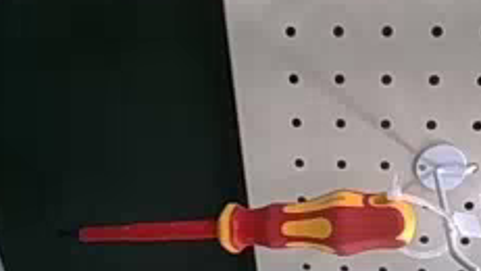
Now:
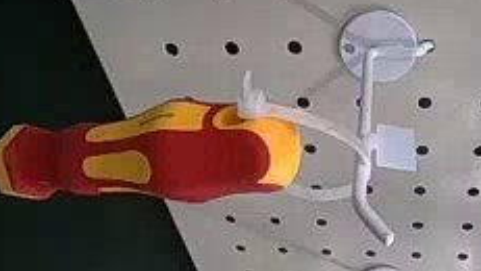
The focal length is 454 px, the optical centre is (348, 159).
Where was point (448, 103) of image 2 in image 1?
out of view
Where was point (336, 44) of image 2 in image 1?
[413, 164]
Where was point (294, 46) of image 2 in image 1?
[384, 165]
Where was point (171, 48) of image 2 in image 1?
[299, 162]
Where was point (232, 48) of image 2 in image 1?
[341, 164]
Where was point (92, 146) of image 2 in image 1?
[287, 216]
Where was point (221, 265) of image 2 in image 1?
out of view
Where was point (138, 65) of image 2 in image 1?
[272, 173]
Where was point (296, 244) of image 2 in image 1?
out of view
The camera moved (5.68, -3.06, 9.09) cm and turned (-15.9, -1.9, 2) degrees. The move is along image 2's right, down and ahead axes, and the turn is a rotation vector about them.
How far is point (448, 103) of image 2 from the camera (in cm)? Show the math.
Same point in image 1: out of view, so can't triangulate
Estimated depth ≈ 21.1 cm
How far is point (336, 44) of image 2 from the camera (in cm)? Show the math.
Same point in image 1: (413, 164)
Lens distortion: small
With the camera's turn undone = (413, 164) rotated by (15.9, 1.9, -2) degrees = (429, 32)
Parallax in x = 429 − 336 = 93 px
Pixels from centre = 429 − 348 = 81 px
Depth = (focal length × move right − pixels from centre × move ahead) / parallax = (454 × 5.68 − 81 × 9.09) / 93 = (2578.72 − 736.29) / 93 = 1842.43 / 93 = 19.8 cm
